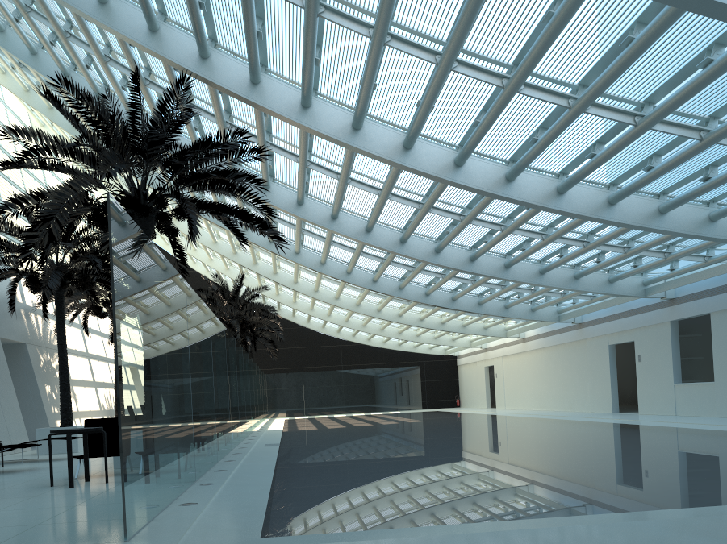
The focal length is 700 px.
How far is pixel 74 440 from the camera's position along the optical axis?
16760 mm

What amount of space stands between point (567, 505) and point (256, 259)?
83.1 ft

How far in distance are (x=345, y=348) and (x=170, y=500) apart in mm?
36290

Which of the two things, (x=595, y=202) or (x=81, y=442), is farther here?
(x=81, y=442)

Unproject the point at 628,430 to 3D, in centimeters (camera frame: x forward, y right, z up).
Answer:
(1487, 569, -339)

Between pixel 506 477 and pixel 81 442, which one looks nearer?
pixel 506 477

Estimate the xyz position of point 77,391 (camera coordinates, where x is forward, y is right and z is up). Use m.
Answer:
(24.97, -10.38, -4.29)

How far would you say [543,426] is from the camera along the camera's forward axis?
18080 millimetres

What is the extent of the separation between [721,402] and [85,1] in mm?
16216

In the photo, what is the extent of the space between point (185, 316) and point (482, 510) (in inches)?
189

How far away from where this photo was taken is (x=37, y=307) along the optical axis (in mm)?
22271

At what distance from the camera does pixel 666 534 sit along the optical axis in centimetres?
436

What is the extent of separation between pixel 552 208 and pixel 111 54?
10.2 meters

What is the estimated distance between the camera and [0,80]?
2474 cm

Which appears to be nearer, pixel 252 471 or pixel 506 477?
pixel 506 477

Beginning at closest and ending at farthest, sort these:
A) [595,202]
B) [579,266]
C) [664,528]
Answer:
[664,528] → [595,202] → [579,266]

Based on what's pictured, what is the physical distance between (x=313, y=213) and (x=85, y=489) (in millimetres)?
11278

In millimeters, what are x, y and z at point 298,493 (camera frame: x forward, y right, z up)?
(7524, -725, -2445)

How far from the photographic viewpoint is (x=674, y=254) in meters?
16.1

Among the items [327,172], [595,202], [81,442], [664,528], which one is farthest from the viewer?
[81,442]

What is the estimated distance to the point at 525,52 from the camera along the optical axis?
32.2 ft

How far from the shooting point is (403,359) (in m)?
43.4

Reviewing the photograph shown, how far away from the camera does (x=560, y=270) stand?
758 inches
